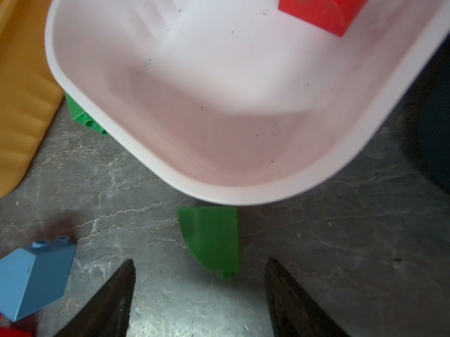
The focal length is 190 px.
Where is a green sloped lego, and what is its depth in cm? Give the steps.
Location: (209, 239)
Endpoints: (185, 242), (239, 239)
Size in pixels = √((239 - 185)² + (242 - 239)²) = 54 px
Real size ≈ 2.8 cm
Depth = focal length · real size / size in pixels = 190 · 2.8 / 54 = 9.9 cm
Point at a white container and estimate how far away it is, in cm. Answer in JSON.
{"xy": [223, 193], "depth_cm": 6.4}
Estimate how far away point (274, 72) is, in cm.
13.0
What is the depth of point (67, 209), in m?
0.160
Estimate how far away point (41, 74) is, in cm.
15.1
